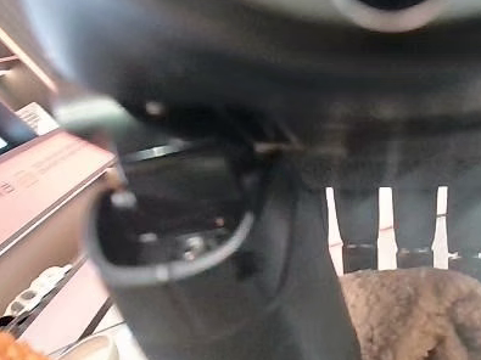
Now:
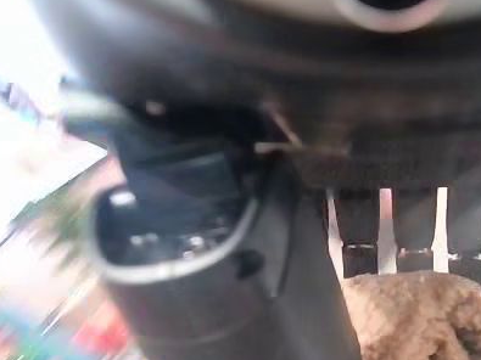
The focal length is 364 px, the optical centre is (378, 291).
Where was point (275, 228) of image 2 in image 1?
on the gripper
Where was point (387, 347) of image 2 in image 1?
moved
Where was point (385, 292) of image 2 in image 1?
moved
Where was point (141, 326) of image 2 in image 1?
on the gripper
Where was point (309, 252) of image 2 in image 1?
on the gripper
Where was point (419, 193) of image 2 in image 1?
on the gripper
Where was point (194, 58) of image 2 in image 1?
on the gripper
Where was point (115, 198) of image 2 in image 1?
on the gripper
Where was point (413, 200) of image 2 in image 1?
on the gripper
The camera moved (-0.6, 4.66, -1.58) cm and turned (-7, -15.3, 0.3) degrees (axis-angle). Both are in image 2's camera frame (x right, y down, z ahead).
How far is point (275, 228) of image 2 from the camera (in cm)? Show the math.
In image 1: it moves with the camera, so can't triangulate
Estimated depth ≈ 5.3 cm
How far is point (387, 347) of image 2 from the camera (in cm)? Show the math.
In image 1: it moved, so can't triangulate
Estimated depth ≈ 8.2 cm
